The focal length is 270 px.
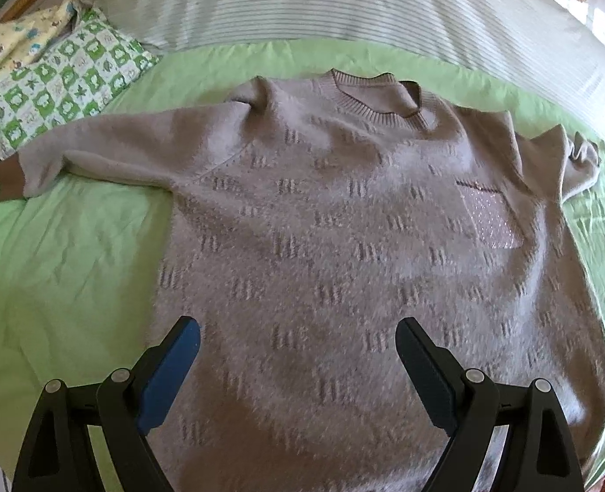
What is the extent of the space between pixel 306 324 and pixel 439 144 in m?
0.280

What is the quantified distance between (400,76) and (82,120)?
1.790ft

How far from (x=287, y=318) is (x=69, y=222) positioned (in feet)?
0.951

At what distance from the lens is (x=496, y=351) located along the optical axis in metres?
0.186

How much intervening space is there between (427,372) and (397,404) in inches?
4.47

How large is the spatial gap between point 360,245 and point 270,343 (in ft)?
0.370

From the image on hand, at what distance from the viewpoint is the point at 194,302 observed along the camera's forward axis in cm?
20.3

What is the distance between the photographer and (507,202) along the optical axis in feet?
0.883

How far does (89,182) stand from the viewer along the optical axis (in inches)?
10.63

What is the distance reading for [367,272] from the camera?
8.75 inches

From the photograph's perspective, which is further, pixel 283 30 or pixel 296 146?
pixel 283 30

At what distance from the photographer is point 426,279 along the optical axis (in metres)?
0.220

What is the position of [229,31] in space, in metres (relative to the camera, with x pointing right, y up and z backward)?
(-0.130, 0.390, -0.366)

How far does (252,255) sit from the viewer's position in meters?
0.228

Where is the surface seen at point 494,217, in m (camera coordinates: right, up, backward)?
(0.228, 0.033, -0.261)

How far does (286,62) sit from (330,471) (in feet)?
1.693

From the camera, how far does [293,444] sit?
0.142m

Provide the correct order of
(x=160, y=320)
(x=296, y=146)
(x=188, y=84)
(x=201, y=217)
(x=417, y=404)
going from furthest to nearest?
(x=188, y=84) → (x=296, y=146) → (x=201, y=217) → (x=160, y=320) → (x=417, y=404)

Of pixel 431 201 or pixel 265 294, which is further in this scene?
pixel 431 201

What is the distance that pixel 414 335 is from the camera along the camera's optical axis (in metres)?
0.095

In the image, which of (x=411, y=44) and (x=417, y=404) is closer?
(x=417, y=404)

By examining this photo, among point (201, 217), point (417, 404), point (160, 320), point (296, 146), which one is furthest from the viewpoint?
point (296, 146)

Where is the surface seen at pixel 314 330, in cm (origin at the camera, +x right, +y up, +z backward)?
(0.9, -6.3, -19.5)
